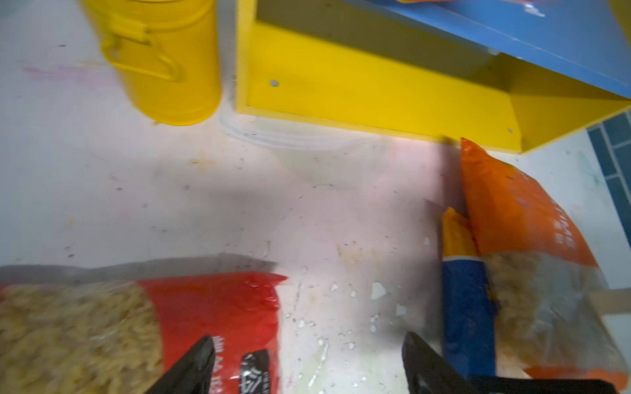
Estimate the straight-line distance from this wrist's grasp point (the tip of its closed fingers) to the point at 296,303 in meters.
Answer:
0.133

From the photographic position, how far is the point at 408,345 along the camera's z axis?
88 mm

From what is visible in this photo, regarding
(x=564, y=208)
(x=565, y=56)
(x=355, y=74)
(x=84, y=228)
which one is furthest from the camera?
(x=564, y=208)

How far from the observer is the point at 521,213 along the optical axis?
26.6 centimetres

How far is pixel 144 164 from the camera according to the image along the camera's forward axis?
0.210 m

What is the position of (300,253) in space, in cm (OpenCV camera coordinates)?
(-0.7, 3.8, 23.6)

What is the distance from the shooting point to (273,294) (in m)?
0.190

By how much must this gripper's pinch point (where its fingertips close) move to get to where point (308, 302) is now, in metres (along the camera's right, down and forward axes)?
(0.003, 0.032, 0.133)

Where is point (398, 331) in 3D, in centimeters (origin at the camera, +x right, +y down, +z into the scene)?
(10.4, 12.3, 25.1)

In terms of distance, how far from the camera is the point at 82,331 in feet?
0.453

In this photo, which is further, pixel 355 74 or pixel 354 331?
pixel 355 74

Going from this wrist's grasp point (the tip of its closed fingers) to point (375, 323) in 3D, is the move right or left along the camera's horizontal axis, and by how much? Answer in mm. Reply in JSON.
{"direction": "right", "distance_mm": 76}

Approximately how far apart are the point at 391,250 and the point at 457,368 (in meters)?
0.127

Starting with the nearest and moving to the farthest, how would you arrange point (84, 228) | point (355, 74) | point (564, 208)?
point (84, 228), point (355, 74), point (564, 208)

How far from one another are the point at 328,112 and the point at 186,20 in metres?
0.170

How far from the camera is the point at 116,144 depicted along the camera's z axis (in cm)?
20.6

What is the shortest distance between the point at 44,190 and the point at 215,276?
156 millimetres

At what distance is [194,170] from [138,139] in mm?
57

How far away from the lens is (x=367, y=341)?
0.776 feet

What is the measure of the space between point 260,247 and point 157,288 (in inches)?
3.55

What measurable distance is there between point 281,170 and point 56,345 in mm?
208

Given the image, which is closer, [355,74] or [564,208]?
[355,74]

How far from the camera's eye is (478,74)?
40.6 cm

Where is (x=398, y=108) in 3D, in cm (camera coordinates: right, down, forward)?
(13.3, -14.4, 32.0)

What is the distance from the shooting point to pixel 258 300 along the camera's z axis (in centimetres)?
17.9

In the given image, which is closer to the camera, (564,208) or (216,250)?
(216,250)

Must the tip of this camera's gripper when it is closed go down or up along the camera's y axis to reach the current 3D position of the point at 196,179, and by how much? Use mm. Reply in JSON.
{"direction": "up", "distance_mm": 85}
